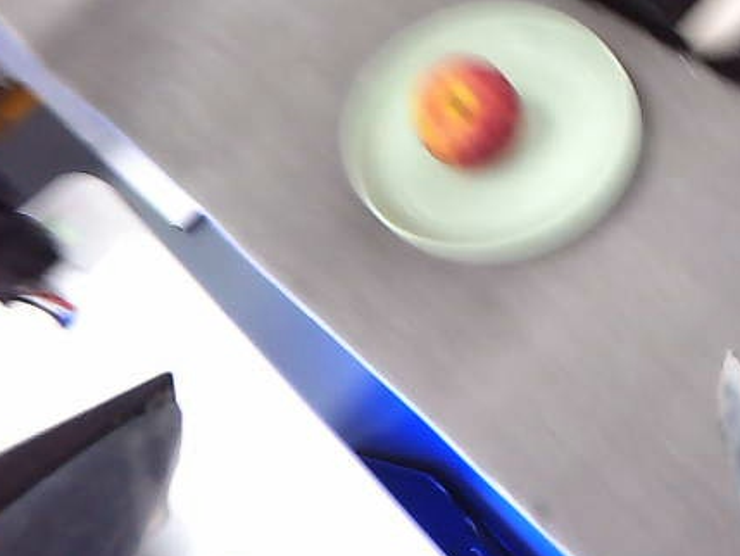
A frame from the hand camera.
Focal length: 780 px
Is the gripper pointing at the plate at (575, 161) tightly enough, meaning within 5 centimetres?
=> Nope
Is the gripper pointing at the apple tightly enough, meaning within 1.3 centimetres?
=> Nope
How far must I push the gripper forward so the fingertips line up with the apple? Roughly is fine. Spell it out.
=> Thirty-eight centimetres
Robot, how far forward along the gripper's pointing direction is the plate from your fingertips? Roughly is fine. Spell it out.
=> Forty-one centimetres
